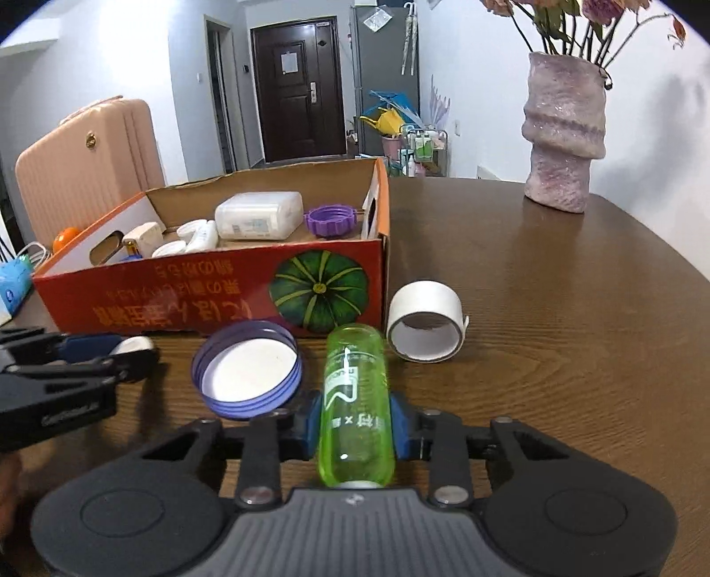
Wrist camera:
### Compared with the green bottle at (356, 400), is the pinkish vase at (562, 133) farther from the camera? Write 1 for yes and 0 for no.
1

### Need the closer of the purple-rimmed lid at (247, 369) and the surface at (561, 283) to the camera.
the purple-rimmed lid at (247, 369)

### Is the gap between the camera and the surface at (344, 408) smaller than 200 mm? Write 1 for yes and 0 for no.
1

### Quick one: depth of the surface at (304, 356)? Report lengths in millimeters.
199 mm

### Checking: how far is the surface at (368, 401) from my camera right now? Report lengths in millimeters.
124 mm

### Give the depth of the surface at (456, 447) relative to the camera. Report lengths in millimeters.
75 mm

